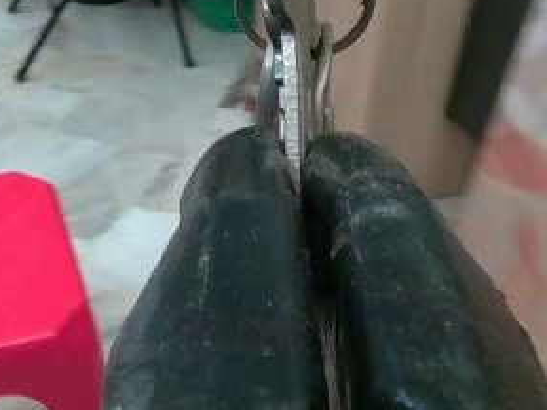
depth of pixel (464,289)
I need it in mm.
approximately 63mm
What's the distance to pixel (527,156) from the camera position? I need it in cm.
approximately 35.2cm
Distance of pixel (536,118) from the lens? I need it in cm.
approximately 34.4cm
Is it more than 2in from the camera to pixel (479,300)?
yes
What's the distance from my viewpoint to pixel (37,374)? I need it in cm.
approximately 65.5cm
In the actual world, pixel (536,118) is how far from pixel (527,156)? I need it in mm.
approximately 19mm
